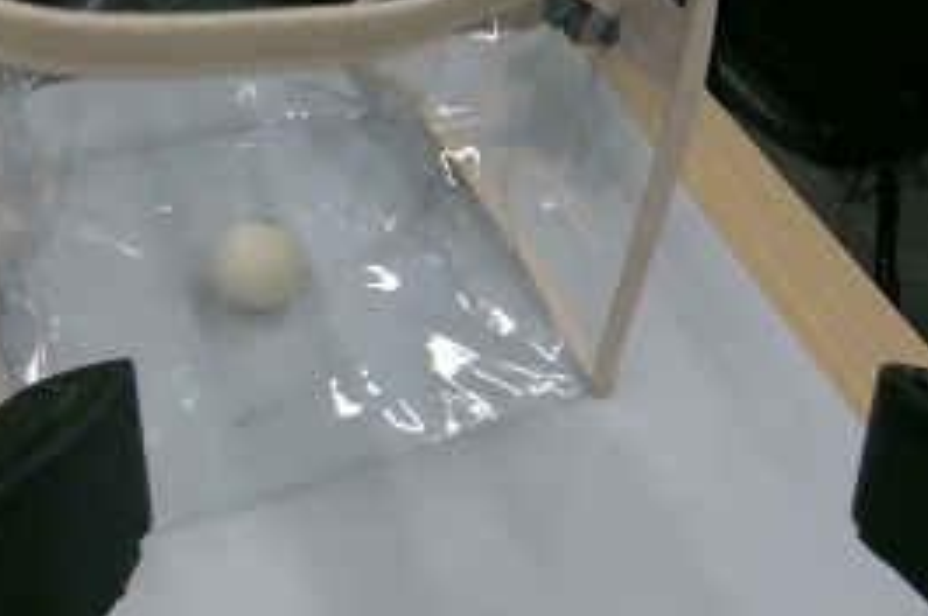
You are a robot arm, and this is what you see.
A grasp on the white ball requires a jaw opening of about 4 cm.
